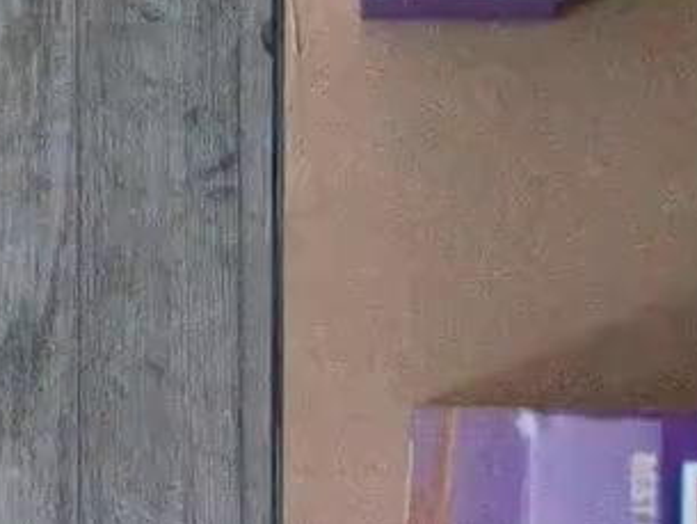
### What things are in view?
A brown surface, grey wood-grain planks, and parts of two purple box-like items are in view.

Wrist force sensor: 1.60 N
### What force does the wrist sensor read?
1.60 N

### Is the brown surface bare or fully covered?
Mostly bare

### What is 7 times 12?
Seven times twelve is 84.

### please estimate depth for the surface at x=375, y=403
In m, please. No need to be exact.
0.33 metres

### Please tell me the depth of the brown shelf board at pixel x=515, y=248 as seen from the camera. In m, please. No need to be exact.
0.33 metres

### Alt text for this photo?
Two purple items, both partly out of frame, on a brown surface beside grey wood-grain planks.

